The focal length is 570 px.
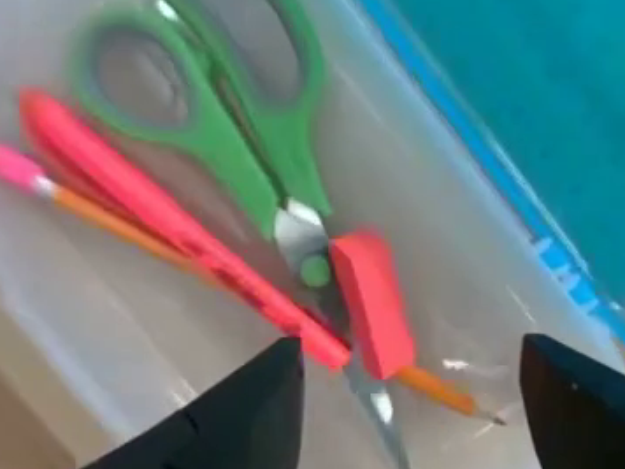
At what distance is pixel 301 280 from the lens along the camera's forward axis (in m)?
0.20

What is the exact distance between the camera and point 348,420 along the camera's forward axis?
20.8cm

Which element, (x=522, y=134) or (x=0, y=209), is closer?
(x=522, y=134)

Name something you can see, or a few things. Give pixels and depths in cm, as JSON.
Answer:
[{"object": "red pen", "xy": [146, 190], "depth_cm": 19.3}, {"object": "orange pencil", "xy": [83, 208], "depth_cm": 20.2}]

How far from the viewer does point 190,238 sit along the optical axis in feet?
0.63

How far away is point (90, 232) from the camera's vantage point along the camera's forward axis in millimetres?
211

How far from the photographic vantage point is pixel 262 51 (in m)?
0.20

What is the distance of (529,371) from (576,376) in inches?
0.65

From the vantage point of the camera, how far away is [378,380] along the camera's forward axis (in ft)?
0.61

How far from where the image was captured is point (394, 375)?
0.20 meters

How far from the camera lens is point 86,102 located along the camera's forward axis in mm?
206

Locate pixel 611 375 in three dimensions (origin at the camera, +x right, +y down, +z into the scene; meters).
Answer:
(0.045, 0.021, 0.081)

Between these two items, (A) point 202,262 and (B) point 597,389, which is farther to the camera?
(A) point 202,262

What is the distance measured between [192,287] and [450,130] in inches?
4.20

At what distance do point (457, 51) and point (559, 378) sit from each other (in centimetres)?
13.8

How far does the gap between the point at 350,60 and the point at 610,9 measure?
0.09m

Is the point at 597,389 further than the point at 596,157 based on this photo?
No

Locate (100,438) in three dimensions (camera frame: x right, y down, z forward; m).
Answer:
(-0.078, 0.076, 0.216)
